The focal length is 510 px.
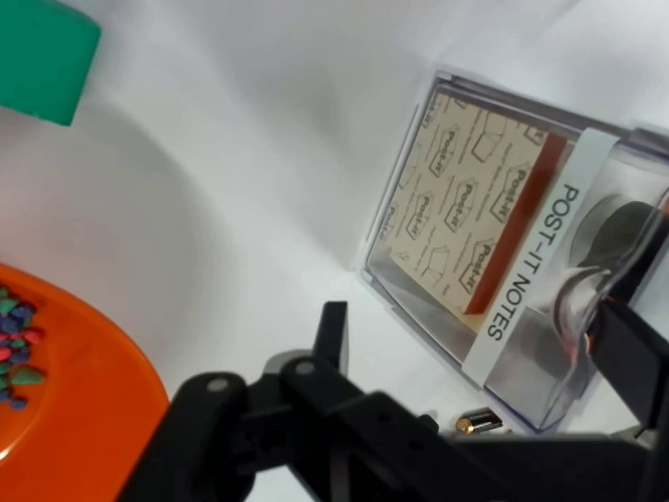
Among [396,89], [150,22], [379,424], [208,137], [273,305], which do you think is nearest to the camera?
[379,424]

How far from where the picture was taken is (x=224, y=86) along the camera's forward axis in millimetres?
199

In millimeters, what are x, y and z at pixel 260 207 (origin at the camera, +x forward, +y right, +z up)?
(231, -32, 19)

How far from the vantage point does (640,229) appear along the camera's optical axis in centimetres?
15.7

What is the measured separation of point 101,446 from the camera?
0.664 feet

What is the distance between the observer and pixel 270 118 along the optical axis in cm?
21.3

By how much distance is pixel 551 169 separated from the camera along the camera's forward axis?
0.574ft

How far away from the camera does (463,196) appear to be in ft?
0.695

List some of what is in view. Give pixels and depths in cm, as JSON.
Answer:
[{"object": "small white box", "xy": [546, 254], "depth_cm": 17.6}, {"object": "table", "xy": [277, 230], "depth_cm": 24.1}]

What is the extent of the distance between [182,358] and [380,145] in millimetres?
139

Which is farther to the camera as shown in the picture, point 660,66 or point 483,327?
point 660,66

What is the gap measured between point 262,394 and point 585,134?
0.133m

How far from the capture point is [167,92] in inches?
7.52

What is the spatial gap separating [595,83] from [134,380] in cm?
29.2

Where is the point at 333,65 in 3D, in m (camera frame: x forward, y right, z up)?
(0.215, 0.000, 0.077)

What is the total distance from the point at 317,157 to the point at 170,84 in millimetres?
69

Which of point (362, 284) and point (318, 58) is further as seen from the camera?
point (362, 284)

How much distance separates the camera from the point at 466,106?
214 mm
